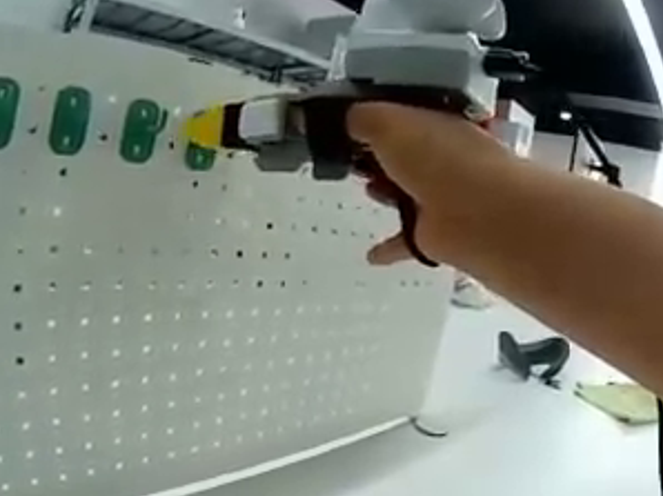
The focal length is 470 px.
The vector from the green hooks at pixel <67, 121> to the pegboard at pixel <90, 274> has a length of 10.7 cm.
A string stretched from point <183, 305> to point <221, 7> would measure 296.8 cm.
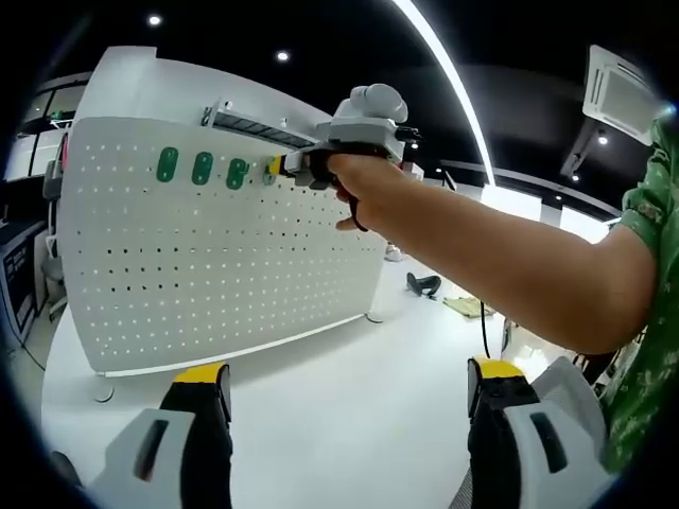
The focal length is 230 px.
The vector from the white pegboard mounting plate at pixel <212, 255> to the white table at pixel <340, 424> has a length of 31.0 cm.
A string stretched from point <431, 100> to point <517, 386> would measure 360.2 cm.
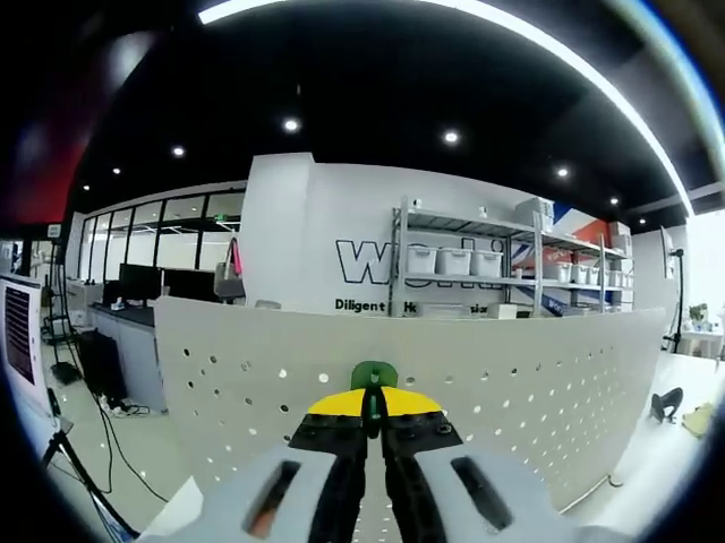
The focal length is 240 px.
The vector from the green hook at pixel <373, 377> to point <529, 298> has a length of 326.0 cm.
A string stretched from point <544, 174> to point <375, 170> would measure 258.0 cm.
